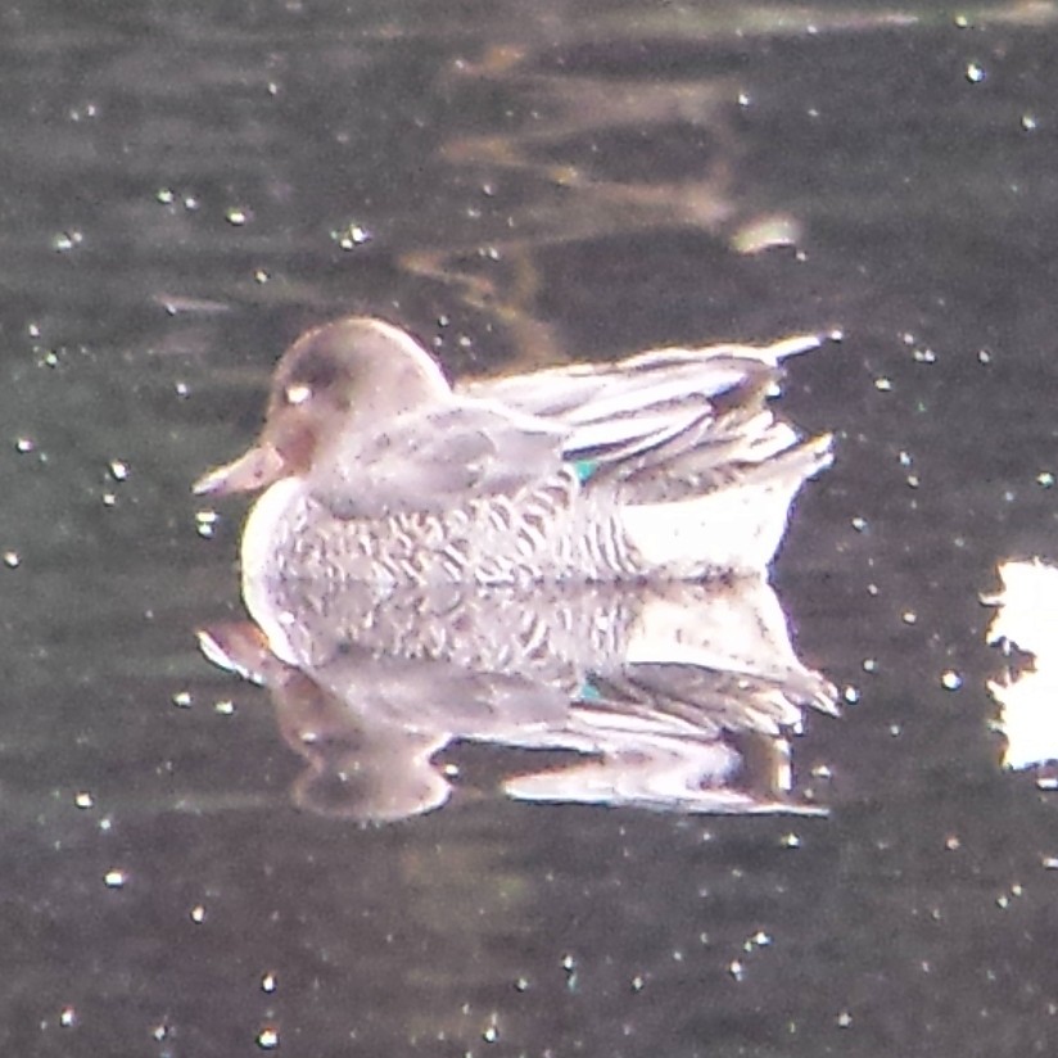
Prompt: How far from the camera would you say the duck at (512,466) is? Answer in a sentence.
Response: Relative to the camera, the duck at (512,466) sits at a depth of 42.3 in.

